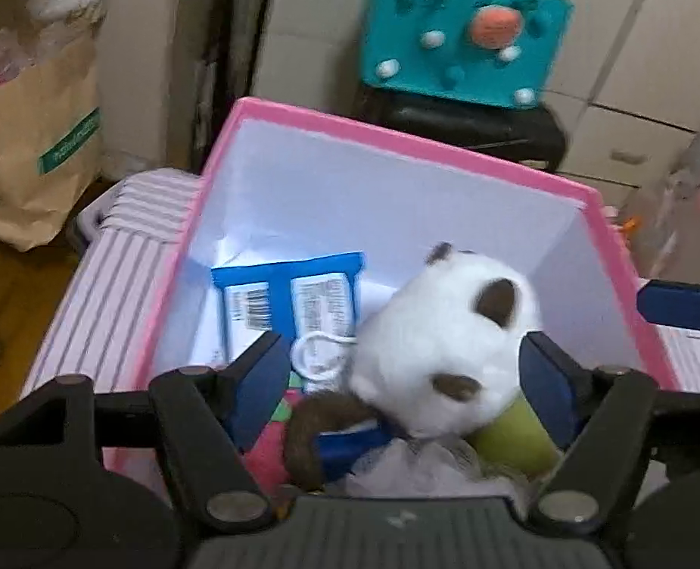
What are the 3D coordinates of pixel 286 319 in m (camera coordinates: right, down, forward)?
(-0.033, 0.018, 0.292)

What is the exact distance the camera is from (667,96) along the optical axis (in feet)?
3.510

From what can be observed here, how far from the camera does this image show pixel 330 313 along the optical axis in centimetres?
28.9

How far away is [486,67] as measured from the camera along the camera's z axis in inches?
31.50

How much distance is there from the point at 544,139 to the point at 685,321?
0.755 meters

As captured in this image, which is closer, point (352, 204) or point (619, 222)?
point (352, 204)

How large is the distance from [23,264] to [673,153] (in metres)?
1.521

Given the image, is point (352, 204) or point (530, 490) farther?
point (352, 204)

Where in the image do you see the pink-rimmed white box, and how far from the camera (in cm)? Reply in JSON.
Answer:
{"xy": [394, 135], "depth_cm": 28.3}

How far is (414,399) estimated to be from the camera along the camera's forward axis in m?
0.225

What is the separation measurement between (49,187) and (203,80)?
1.575 feet

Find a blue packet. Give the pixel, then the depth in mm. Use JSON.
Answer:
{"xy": [287, 303], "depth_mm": 298}

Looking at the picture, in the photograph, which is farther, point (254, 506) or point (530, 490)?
point (530, 490)

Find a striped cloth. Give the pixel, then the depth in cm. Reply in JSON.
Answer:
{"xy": [104, 287], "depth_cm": 30.4}

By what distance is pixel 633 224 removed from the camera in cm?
121.4

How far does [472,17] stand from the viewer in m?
0.732

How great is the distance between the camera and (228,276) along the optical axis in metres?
0.311

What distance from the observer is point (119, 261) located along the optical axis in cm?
31.8

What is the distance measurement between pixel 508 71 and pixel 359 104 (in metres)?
0.252

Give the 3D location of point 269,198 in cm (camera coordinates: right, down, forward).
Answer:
(-4.5, -4.7, 31.4)
